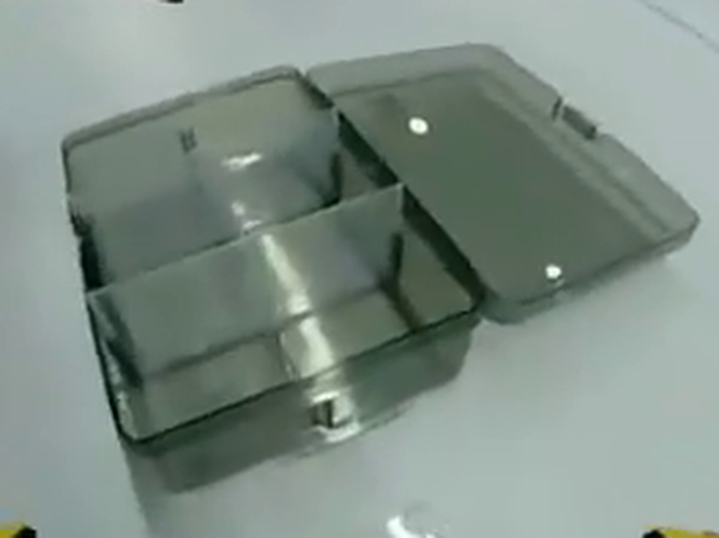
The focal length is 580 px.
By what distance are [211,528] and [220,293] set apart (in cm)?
8.0

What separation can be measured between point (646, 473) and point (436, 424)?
8.0 centimetres

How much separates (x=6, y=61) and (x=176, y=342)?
1.169ft

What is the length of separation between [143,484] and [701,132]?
1.173 feet

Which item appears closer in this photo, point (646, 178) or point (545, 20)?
point (646, 178)

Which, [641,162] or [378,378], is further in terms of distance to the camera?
[641,162]

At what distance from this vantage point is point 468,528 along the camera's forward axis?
0.558 feet

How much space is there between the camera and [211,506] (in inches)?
6.86

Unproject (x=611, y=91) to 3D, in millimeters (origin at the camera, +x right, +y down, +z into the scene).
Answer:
(163, -115, 338)

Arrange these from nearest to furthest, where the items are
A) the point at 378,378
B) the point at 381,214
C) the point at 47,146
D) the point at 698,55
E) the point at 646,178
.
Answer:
the point at 378,378 → the point at 381,214 → the point at 646,178 → the point at 47,146 → the point at 698,55

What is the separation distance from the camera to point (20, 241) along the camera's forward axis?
0.255 metres

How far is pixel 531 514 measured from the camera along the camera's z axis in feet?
0.564

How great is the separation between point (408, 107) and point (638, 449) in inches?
7.26

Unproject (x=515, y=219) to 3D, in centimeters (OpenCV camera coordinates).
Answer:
(6.2, -2.0, 22.4)

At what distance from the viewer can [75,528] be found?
0.544 ft

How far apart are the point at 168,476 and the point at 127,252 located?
0.109m

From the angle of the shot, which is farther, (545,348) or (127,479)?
(545,348)

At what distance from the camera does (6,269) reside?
243mm

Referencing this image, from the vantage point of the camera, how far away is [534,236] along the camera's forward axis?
21.7 cm

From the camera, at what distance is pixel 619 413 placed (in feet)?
0.638

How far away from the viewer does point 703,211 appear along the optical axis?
266 millimetres

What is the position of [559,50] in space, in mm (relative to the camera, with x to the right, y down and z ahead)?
(142, -155, 373)

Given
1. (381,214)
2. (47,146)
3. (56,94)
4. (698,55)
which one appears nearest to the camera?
(381,214)
